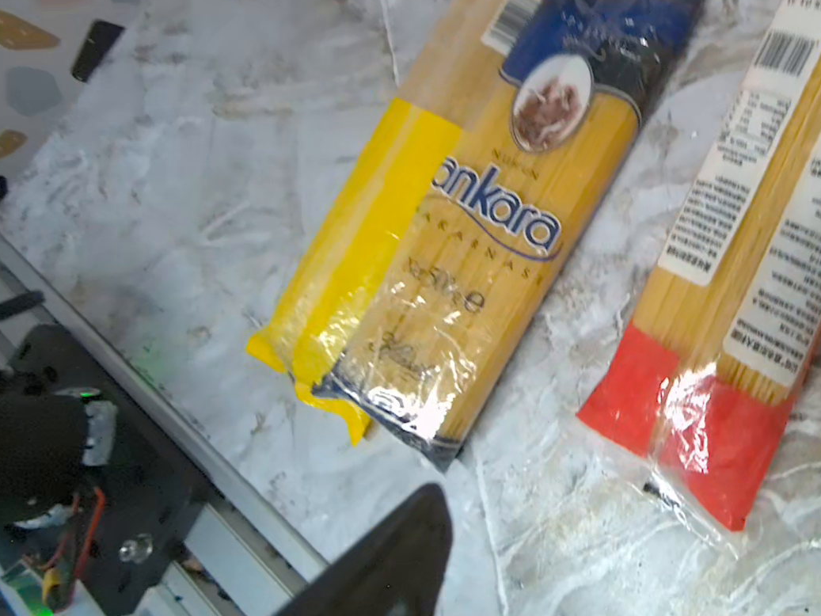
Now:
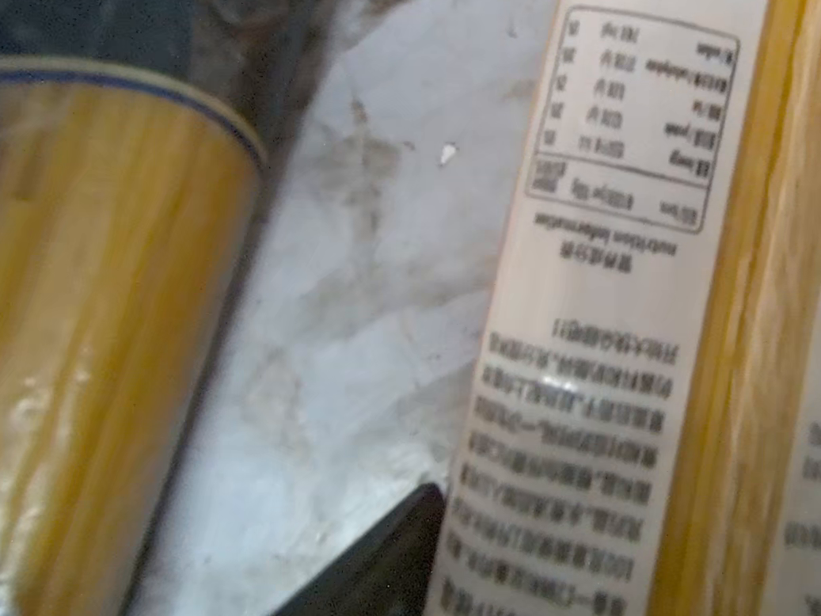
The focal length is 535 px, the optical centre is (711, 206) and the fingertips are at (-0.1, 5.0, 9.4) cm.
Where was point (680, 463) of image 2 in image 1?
[742, 221]
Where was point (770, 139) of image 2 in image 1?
[795, 132]
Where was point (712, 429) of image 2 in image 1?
[754, 213]
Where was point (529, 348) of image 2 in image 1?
[707, 183]
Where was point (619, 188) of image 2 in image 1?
[743, 140]
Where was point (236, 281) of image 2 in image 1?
[621, 164]
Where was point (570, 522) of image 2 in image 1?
[707, 231]
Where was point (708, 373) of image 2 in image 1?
[758, 198]
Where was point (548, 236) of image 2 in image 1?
[719, 152]
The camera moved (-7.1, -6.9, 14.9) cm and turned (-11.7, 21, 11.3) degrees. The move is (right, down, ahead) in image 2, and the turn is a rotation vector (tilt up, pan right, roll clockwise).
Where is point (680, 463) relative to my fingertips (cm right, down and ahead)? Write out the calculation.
Same point in image 1: (742, 221)
Lens distortion: small
With the camera's turn undone = (742, 221) rotated by (11.7, -21, -11.3) degrees = (531, 122)
Parallax in y = 122 - 463 = -341 px
Pixels from centre = 122 - 206 = -84 px
Depth = (focal length * move down - pixels from centre * move ahead) / parallax = (535 * (-6.9) - (-84) * 14.9) / (-341) = (-3691.5 - (-1251.6)) / (-341) = -2439.9 / (-341) = 7.2 cm
Right of the camera ~ -0.4 cm
Down from the camera ~ 3.2 cm
From the fingertips = (right, down, depth) - fingertips = (-0.4, 3.2, 7.2) - (-0.1, 5.0, 9.4) = (-0.3, -1.8, -2.2) cm
If I closed now, would that point be between the fingertips? no
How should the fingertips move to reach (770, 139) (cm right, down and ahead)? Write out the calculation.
Same point in image 1: (795, 132)
Lens distortion: small
With the camera's turn undone = (795, 132) rotated by (11.7, -21, -11.3) degrees = (567, 17)
Parallax in x = 567 - 770 = -203 px
Pixels from centre = 567 - 711 = -144 px
Depth = (focal length * move right - pixels from centre * move ahead) / parallax = (535 * (-7.1) - (-144) * 14.9) / (-203) = (-3798.5 - (-2145.6)) / (-203) = -1652.9 / (-203) = 8.1 cm
Right of the camera = (x - centre x) * depth / focal length = (770 - 711) * 8.1 / 535 = 0.9 cm
Down from the camera = (y - centre y) * depth / focal length = (139 - 206) * 8.1 / 535 = -1.0 cm
From the fingertips = (right, down, depth) - fingertips = (0.9, -1.0, 8.1) - (-0.1, 5.0, 9.4) = (1.0, -6.0, -1.3) cm
If I closed now, would that point be between the fingertips? no
